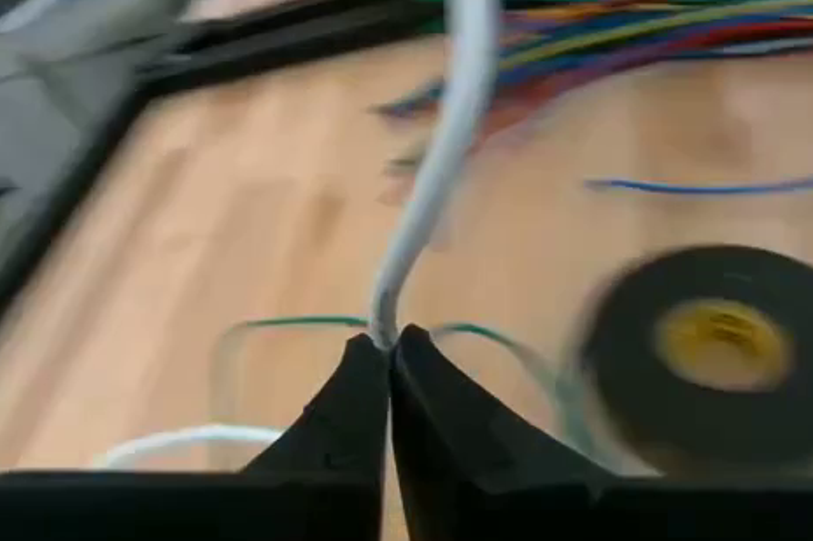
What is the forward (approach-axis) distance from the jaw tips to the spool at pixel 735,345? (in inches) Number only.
2.1
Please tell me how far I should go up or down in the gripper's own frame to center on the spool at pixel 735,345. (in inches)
0.9 down
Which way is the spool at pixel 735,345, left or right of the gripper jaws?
right
